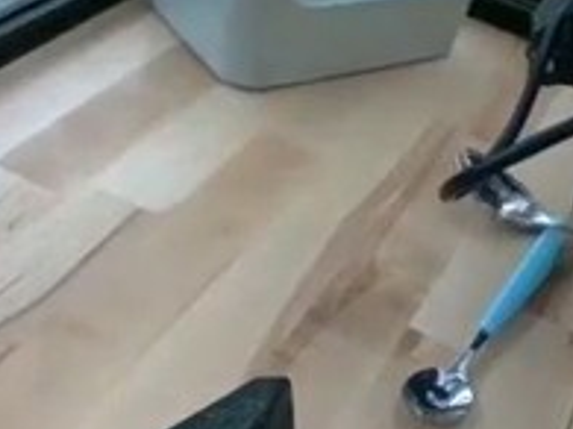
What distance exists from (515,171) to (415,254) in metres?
0.110

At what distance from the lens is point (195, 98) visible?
1.867ft

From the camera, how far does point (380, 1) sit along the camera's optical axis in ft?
1.897

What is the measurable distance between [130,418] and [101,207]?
131 millimetres

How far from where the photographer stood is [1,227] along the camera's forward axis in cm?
46.5

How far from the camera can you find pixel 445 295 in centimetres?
46.5

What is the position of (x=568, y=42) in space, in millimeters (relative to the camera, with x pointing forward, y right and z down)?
(419, 128, -78)

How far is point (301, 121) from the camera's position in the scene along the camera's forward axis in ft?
1.852

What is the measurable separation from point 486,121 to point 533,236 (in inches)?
4.31

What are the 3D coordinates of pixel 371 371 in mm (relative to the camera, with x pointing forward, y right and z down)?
(420, 39, 69)

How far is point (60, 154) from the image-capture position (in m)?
0.514

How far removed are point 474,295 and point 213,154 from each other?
162mm

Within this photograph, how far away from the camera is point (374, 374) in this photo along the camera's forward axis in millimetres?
418

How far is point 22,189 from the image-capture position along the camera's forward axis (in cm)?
49.0

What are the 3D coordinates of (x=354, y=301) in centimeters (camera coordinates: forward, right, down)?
(45.4, 3.3, 4.1)

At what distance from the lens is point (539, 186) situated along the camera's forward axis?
0.546 metres

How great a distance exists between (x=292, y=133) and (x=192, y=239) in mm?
110
